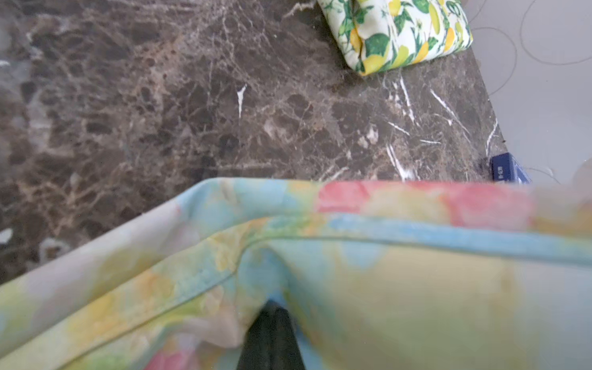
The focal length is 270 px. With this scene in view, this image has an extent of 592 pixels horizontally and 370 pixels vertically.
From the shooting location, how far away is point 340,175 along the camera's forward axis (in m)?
0.174

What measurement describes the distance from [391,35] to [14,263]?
21.9 cm

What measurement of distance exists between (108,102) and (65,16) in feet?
0.108

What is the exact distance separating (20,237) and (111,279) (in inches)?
1.19

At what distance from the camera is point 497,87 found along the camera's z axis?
1.494ft

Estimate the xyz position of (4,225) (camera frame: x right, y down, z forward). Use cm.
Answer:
(-8.7, 1.1, 7.2)

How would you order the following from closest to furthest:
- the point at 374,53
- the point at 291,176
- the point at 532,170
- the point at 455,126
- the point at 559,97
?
the point at 291,176 → the point at 374,53 → the point at 455,126 → the point at 559,97 → the point at 532,170

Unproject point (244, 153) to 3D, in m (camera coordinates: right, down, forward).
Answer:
(-0.026, -0.015, 0.130)

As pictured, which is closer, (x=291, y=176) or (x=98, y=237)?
(x=98, y=237)

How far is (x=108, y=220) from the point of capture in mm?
89

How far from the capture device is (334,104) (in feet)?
0.598

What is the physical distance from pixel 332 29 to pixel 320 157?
8.7 centimetres

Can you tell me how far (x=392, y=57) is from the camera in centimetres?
19.2

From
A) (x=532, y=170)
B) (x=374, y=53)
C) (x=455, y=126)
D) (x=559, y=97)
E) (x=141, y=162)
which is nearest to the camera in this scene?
(x=141, y=162)

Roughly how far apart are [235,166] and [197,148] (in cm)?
1.9

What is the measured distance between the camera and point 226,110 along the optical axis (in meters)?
0.127

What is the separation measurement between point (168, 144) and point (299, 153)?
0.073 m

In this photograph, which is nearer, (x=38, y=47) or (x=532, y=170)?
(x=38, y=47)

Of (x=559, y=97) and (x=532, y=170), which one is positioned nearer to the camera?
(x=559, y=97)

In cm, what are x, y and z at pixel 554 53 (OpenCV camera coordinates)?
(35.6, -17.2, 40.6)

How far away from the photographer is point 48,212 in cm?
7.9

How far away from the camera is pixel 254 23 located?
5.83 inches

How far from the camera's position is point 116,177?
0.093 metres
